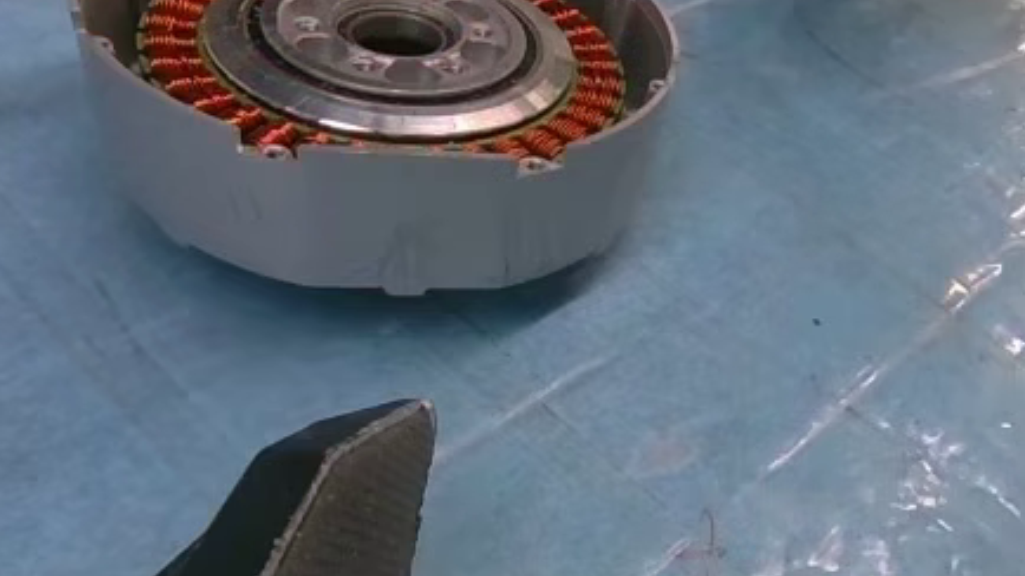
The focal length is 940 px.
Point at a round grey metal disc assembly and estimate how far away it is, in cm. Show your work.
Position in the image: (393, 50)
Edges: (204, 49), (568, 49)
Span in the image = 568 - 204 = 364 px
Physical span ≈ 5.7 cm
Depth = focal length · physical span / span in the image = 940 · 5.7 / 364 = 14.7 cm
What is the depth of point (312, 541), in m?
0.071
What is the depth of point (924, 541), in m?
0.133
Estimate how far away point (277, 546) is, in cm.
6.8
